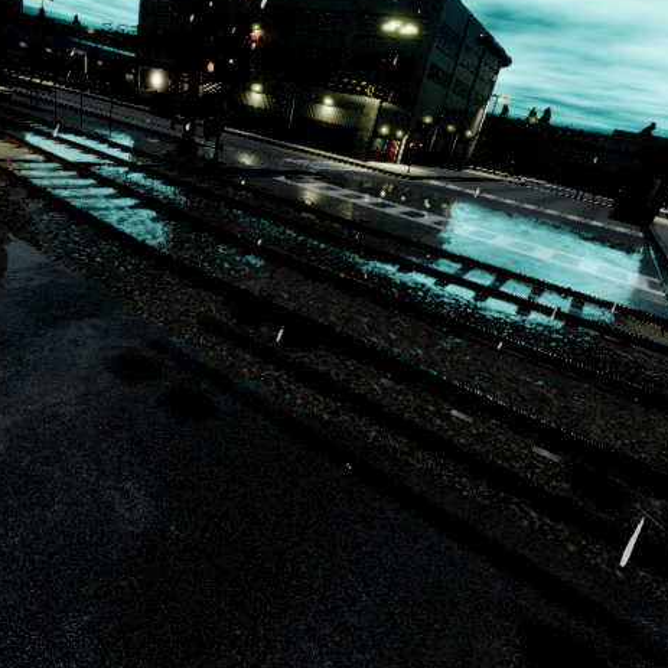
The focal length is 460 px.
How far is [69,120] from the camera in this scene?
2556cm

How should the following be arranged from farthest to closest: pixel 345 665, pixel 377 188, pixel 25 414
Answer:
pixel 377 188 > pixel 25 414 > pixel 345 665

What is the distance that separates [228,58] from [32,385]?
53.1 feet

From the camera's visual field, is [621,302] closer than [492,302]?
No

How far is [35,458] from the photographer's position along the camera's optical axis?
3.32 meters

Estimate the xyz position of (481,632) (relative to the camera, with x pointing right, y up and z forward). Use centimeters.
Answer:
(90, -185, 315)

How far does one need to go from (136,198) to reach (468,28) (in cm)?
4881

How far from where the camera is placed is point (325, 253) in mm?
9856

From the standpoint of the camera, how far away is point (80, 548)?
2829 mm

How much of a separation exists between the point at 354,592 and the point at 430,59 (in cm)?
4770

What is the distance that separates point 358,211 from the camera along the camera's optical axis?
1655 cm

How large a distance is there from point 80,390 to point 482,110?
68.5m

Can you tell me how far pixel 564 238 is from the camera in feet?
70.9

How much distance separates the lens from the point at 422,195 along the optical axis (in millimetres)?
25873

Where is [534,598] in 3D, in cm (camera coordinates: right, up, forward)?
(136, -180, 350)

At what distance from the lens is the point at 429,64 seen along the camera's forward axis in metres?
41.7

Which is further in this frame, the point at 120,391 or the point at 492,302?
the point at 492,302

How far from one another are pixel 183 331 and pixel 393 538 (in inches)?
133

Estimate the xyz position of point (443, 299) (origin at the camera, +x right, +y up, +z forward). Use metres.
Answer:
(2.00, 0.68, 8.83)

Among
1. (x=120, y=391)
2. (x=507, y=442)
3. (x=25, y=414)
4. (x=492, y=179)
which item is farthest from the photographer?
(x=492, y=179)

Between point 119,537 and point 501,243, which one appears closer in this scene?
point 119,537

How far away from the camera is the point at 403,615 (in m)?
3.09

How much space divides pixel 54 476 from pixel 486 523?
3384 mm
